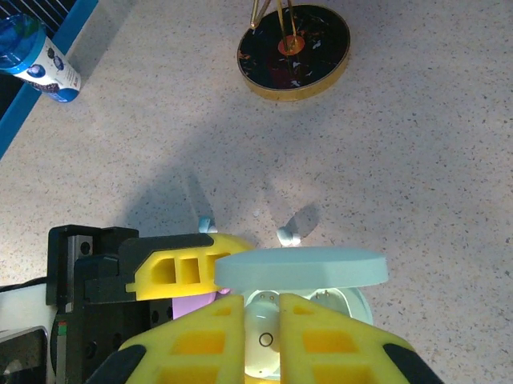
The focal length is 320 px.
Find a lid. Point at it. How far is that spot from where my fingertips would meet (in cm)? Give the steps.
Where the fingertips would meet: at (262, 311), depth ≈ 9.3 cm
Lid: at (307, 267), depth ≈ 9.1 cm
Ahead = object depth - fingertip depth = 9.1 - 9.3 = -0.2 cm
Right of the fingertips ≈ 1.3 cm
Down from the fingertips ≈ -1.4 cm
Straight-line distance = sqrt(ahead^2 + right^2 + down^2) = sqrt((-0.2)^2 + 1.3^2 + (-1.4)^2) = 1.9 cm
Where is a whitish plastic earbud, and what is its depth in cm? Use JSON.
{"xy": [262, 312], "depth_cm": 9.7}
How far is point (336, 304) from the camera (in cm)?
12.2
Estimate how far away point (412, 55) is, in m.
0.398
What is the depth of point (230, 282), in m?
0.098
